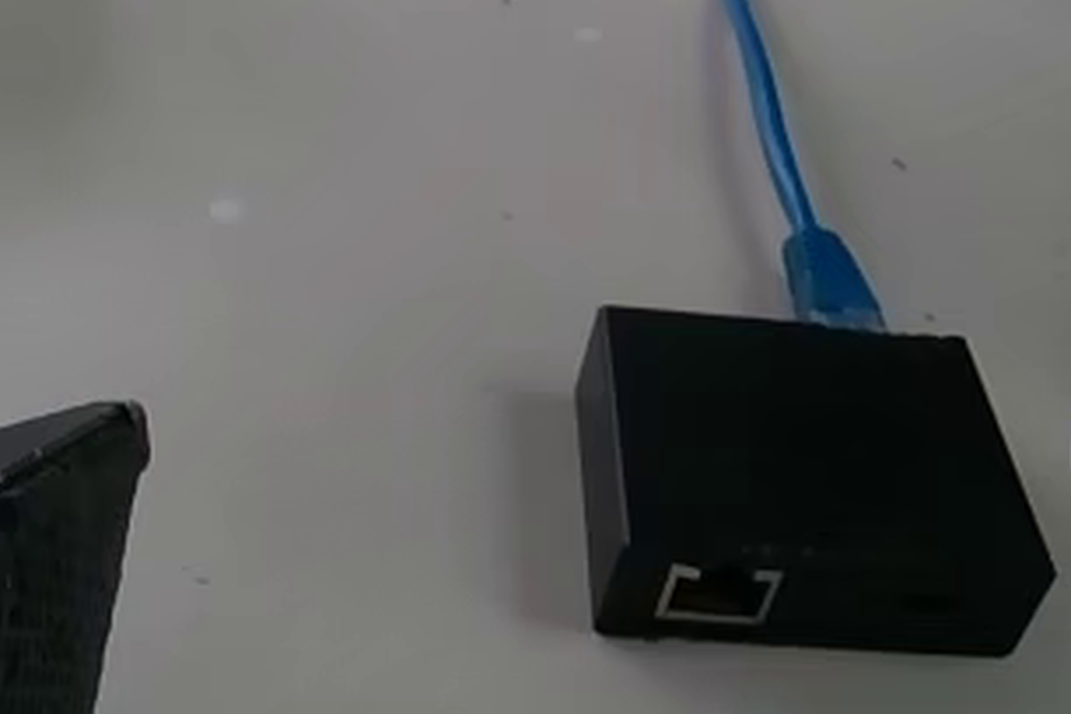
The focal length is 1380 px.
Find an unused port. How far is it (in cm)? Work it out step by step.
Pixel: (726, 596)
Edge pixels: (664, 592), (772, 599)
Size in pixels = √((772 − 664)² + (599 − 592)²) = 108 px
Actual size ≈ 1.3 cm
Distance = focal length × actual size / size in pixels = 1380 × 1.3 / 108 = 16.6 cm
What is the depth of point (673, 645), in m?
0.165
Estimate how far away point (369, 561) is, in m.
0.165
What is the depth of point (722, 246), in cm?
22.4
